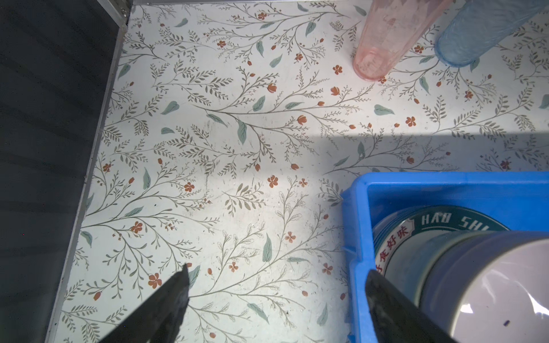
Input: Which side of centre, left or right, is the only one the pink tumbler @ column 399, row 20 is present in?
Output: right
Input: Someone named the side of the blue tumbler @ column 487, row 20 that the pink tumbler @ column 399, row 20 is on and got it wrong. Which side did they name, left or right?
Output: right
